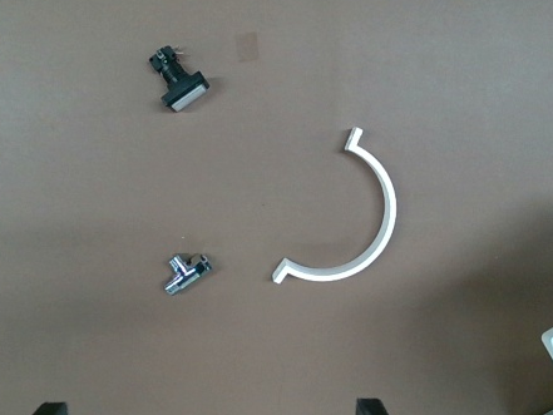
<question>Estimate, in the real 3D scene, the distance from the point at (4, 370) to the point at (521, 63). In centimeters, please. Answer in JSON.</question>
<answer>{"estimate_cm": 70.0}</answer>
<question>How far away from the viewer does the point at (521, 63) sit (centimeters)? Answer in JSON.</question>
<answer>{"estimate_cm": 55.1}</answer>
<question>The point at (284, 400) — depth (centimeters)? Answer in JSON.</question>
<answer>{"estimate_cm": 59.1}</answer>
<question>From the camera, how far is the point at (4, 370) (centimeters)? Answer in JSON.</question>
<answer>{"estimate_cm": 56.8}</answer>
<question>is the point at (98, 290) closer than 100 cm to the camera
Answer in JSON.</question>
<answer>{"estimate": true}</answer>
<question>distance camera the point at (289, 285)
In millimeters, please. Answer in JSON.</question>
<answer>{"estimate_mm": 571}</answer>
